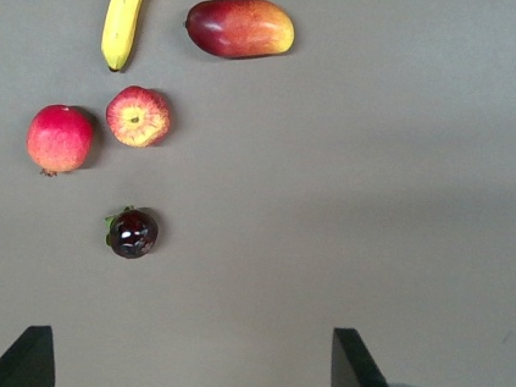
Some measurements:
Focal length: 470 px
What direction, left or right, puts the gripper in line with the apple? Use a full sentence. Relative to the end effector, the apple falls on the left.
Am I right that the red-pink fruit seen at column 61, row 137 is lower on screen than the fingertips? No.
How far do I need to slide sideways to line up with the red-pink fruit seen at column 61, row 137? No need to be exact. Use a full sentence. Lining my fingers up with the red-pink fruit seen at column 61, row 137 takes a sideways move of 17 centimeters left.
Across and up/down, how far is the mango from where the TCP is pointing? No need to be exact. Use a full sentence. In the plane perpendicular to the gripper's axis, the tool must move to align with the mango by 3 centimeters right and 19 centimeters up.
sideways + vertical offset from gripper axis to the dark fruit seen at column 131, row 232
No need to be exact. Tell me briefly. Move the gripper 10 centimeters left and 4 centimeters down.
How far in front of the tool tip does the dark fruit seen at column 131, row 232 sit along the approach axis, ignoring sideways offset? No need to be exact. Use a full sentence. Along the gripper's pointing direction, the dark fruit seen at column 131, row 232 lies ahead of the fingertips by 40 centimeters.
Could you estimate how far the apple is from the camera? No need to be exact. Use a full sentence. In this image, the depth of the apple is roughly 53 centimeters.
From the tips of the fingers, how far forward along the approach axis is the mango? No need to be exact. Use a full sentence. The gripper's remaining advance to be level with the mango is 37 centimeters.
